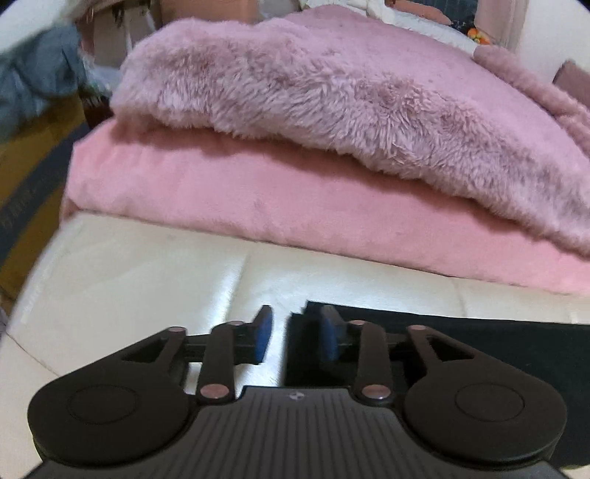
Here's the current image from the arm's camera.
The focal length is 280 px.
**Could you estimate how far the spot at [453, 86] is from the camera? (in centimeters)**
41.1 centimeters

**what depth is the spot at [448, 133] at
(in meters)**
0.214 meters

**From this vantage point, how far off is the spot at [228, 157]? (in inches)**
9.7 inches

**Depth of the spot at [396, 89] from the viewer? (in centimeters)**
20.4 centimeters

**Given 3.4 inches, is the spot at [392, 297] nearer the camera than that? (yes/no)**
no

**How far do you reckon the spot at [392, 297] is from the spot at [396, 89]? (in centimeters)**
18.2 centimeters

